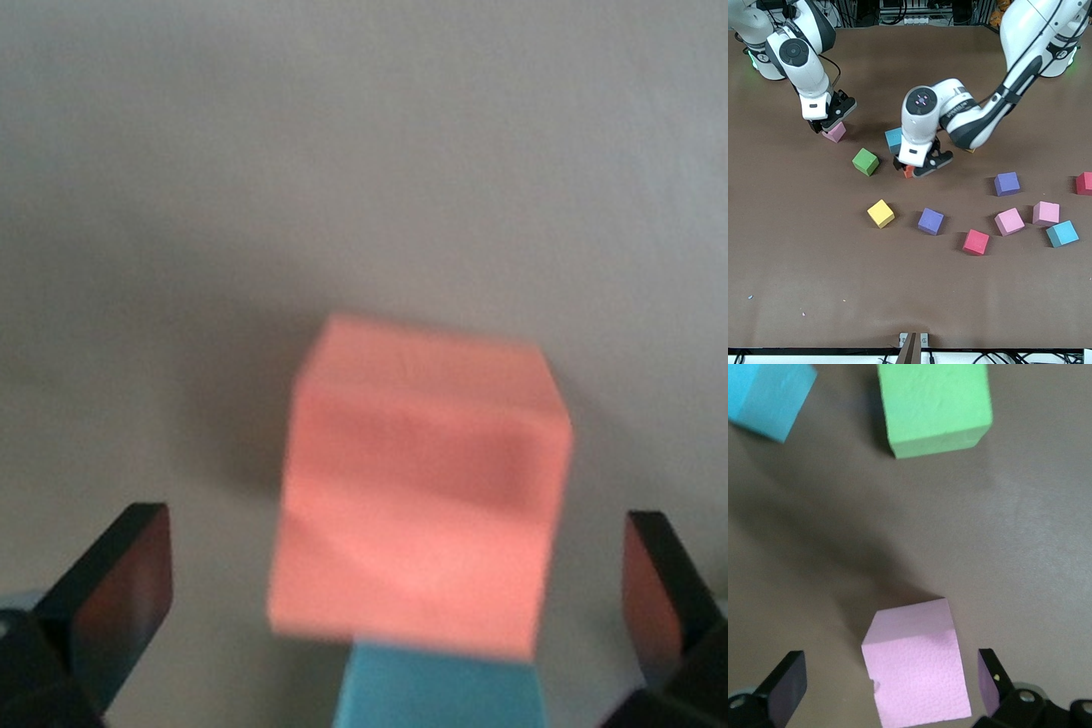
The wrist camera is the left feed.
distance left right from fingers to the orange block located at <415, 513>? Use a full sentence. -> In the left-right direction, the orange block located at <415, 513> is displaced from the claw by 3 millimetres to the right.
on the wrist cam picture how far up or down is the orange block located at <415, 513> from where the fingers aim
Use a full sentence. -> In the wrist view, the vertical jog that puts the tool tip in line with the orange block located at <415, 513> is 5 millimetres up.
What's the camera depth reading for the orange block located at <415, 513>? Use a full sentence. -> From the viewpoint of this photo, the orange block located at <415, 513> is 171 millimetres away.
